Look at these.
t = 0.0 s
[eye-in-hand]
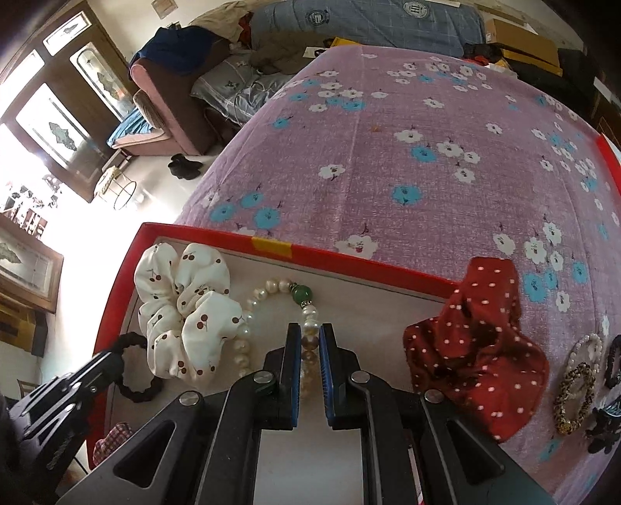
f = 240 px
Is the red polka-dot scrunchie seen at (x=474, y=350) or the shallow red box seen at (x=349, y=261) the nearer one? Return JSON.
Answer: {"answer": "red polka-dot scrunchie"}
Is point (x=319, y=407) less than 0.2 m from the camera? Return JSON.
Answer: {"answer": true}
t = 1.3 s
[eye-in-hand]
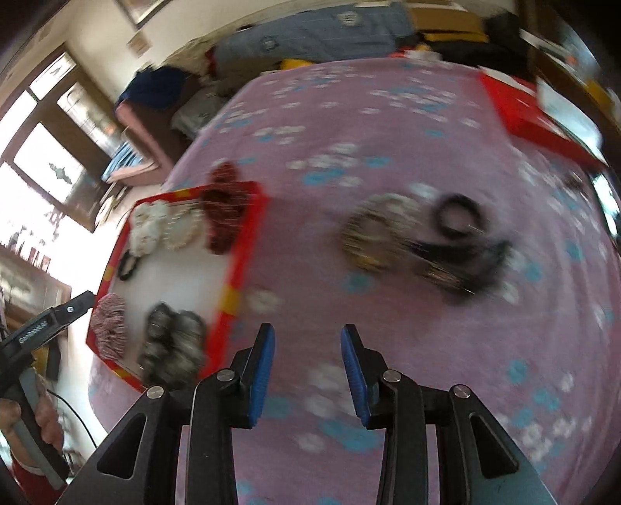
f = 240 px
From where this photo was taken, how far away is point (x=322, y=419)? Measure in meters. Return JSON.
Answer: {"answer_m": 0.168}
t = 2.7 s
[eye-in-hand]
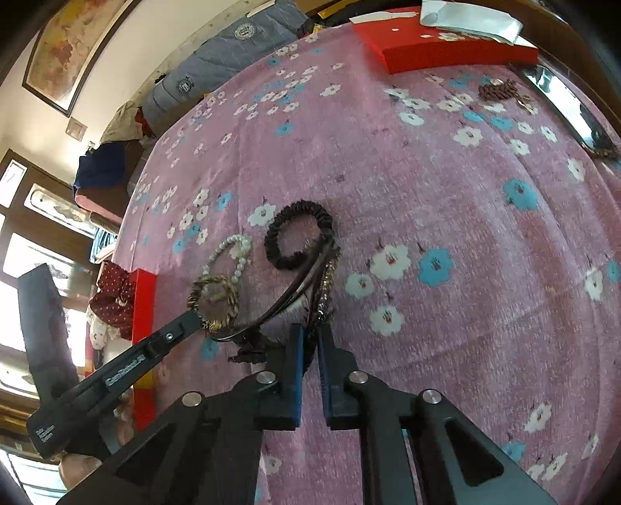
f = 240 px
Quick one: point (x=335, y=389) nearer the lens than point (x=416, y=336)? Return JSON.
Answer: {"answer": true}
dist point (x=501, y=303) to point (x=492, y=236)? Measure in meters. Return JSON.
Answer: {"answer_m": 0.042}
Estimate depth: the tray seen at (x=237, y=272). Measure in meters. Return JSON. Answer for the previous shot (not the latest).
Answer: {"answer_m": 0.230}
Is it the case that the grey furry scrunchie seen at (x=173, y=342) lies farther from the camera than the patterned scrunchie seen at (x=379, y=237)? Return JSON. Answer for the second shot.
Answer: {"answer": false}
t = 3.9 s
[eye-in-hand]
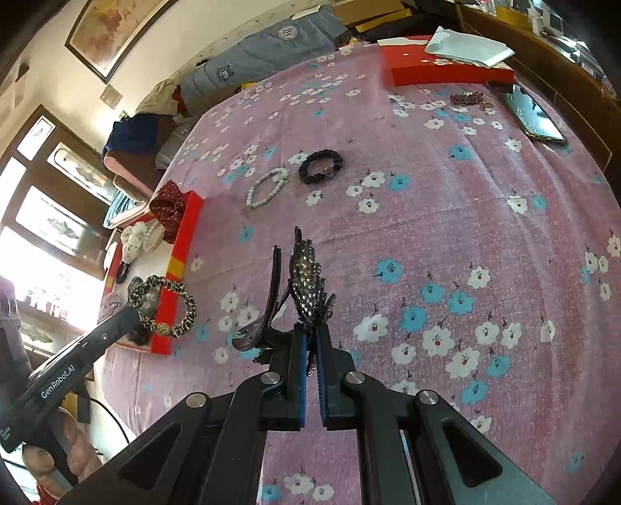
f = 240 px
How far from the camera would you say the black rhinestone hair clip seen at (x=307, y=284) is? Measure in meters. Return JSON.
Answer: {"answer_m": 0.128}
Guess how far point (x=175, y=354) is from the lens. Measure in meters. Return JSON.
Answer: {"answer_m": 0.264}
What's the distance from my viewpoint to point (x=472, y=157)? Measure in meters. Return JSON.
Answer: {"answer_m": 0.194}
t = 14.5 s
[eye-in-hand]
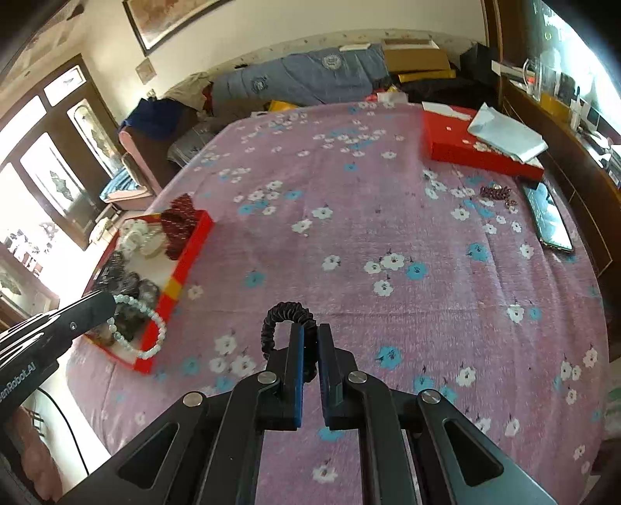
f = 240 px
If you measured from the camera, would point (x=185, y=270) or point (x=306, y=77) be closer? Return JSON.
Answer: {"answer": "point (x=185, y=270)"}
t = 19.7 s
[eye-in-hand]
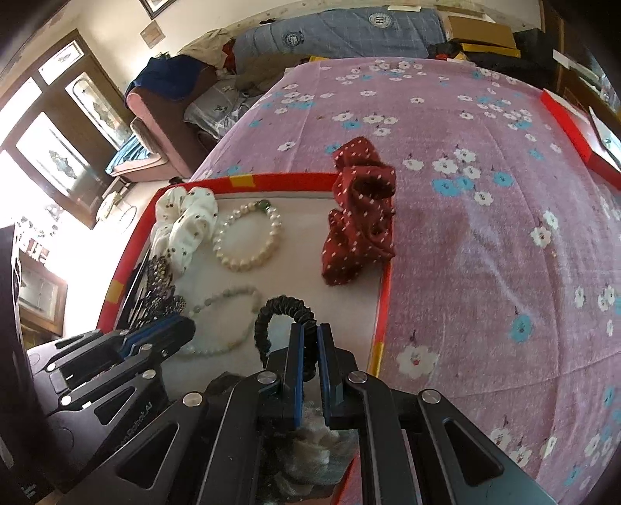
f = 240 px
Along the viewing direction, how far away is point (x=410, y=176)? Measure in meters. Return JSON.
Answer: {"answer_m": 0.201}
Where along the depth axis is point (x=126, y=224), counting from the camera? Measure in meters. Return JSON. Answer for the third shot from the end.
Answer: {"answer_m": 2.281}
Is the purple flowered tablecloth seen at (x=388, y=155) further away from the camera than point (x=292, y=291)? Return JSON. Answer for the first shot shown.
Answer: {"answer": true}
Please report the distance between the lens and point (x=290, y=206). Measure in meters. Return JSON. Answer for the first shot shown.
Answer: {"answer_m": 0.183}
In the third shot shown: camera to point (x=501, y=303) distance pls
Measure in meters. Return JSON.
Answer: {"answer_m": 0.102}
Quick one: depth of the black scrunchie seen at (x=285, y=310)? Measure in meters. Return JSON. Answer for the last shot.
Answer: {"answer_m": 0.136}
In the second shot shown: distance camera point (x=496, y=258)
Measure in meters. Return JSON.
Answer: {"answer_m": 0.170}
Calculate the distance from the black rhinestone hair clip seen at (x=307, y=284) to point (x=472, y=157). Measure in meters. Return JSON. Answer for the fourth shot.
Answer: {"answer_m": 0.234}
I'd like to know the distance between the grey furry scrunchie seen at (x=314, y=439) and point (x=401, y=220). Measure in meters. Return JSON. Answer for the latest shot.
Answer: {"answer_m": 0.169}
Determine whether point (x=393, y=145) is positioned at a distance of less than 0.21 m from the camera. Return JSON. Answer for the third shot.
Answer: {"answer": true}
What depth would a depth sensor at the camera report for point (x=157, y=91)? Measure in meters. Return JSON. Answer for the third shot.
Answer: {"answer_m": 1.136}
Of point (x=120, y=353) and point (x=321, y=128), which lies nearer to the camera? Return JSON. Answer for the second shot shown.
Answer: {"answer": "point (x=120, y=353)"}
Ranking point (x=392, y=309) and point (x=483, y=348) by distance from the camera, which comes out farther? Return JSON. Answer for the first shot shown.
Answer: {"answer": "point (x=392, y=309)"}
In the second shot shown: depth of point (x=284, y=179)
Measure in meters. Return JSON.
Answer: {"answer_m": 0.288}
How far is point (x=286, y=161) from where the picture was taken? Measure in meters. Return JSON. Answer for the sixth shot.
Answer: {"answer_m": 0.255}
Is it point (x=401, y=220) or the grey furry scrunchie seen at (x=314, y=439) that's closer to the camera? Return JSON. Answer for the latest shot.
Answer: {"answer": "grey furry scrunchie seen at (x=314, y=439)"}
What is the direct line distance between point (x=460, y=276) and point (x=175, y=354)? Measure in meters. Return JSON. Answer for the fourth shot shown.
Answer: {"answer_m": 0.331}
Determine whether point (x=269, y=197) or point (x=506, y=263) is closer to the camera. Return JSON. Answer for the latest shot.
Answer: {"answer": "point (x=506, y=263)"}
